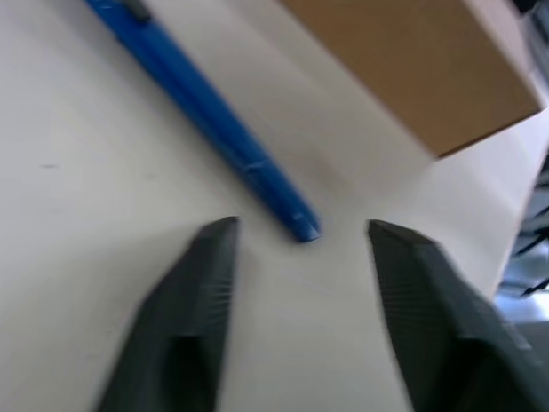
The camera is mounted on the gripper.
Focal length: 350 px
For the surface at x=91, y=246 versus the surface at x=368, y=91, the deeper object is the surface at x=368, y=91.
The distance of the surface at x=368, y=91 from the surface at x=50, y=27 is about 15 cm.
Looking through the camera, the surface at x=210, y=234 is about 9 cm away.
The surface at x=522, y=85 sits 16 cm from the camera.
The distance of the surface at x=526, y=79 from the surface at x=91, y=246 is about 19 cm.
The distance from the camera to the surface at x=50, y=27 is 10 cm.
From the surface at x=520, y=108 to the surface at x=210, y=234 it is 17 cm.
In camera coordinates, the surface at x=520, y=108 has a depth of 17 cm.
